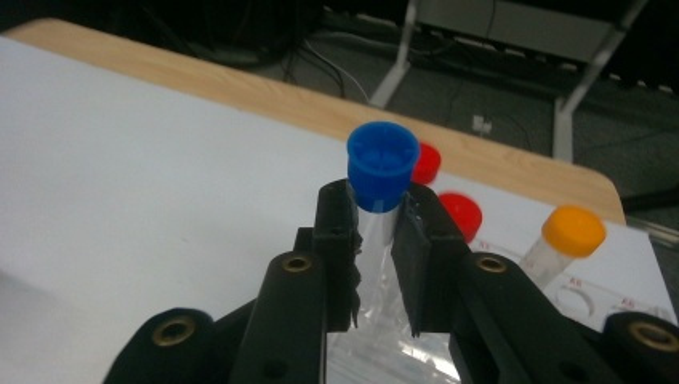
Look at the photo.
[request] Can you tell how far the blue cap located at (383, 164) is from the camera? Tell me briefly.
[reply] From the viewpoint of this photo, the blue cap located at (383, 164) is 7cm away.
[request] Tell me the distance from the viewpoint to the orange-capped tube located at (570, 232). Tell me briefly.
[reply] Seen from the camera, the orange-capped tube located at (570, 232) lies at a depth of 14cm.
